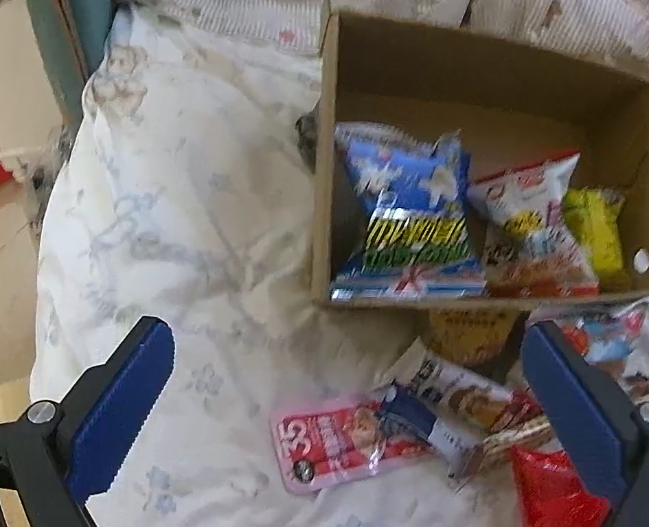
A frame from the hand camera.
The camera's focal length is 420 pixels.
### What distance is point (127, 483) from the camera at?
22.5 cm

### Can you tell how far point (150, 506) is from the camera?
22.0 cm

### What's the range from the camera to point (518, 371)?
26.0 cm

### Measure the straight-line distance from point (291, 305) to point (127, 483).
17.4 cm

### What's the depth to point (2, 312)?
73.2 cm

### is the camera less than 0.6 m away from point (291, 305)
yes

